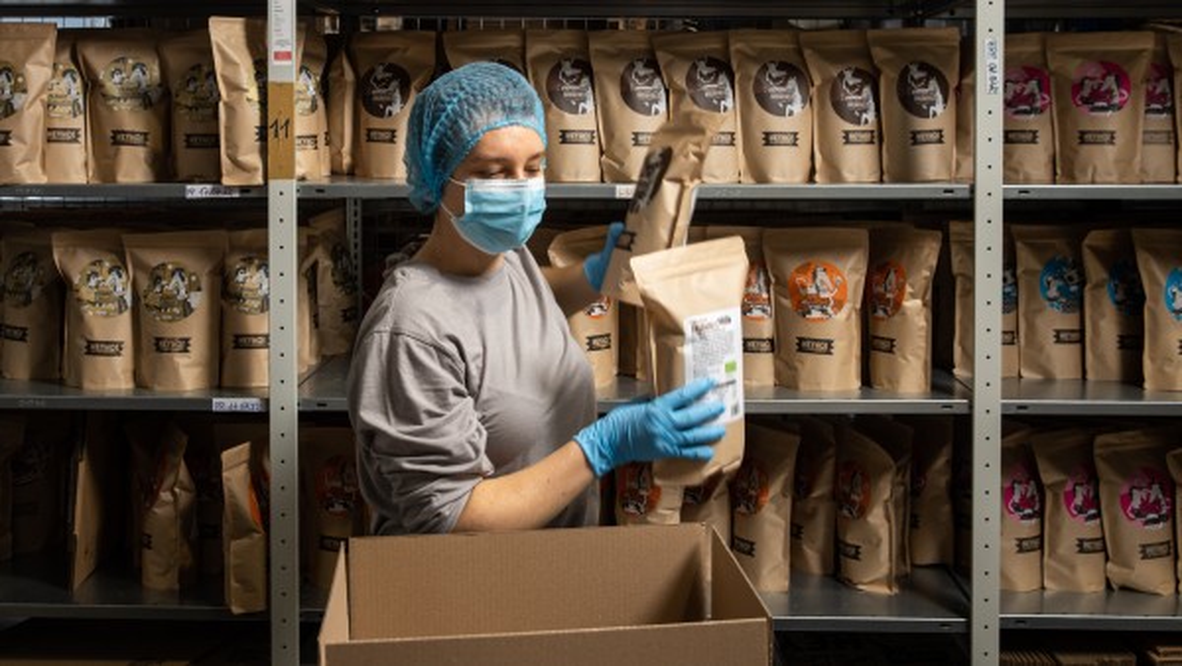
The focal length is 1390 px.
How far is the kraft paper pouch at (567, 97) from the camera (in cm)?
302.1
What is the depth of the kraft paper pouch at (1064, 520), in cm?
314.8
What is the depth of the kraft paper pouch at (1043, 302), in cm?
315.2
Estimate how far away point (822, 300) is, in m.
3.057
